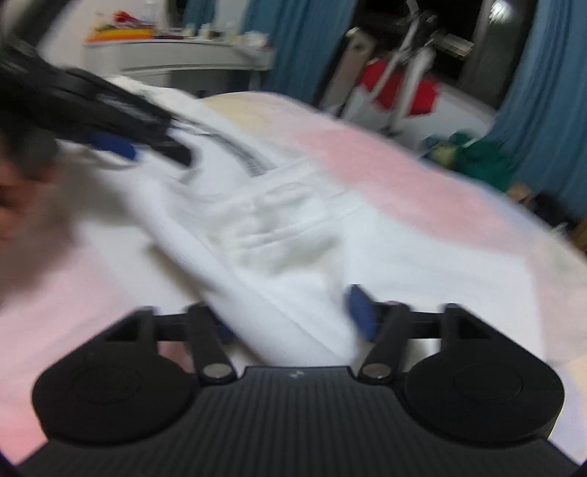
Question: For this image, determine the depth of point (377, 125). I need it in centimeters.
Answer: 142.5 centimeters.

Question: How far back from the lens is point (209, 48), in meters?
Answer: 1.164 meters.

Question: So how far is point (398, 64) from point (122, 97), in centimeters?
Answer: 119.4 centimeters.

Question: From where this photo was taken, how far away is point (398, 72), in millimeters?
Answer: 1042 millimeters.

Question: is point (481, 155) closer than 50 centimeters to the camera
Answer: No.

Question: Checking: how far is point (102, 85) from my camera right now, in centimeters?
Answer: 11.9 centimeters.

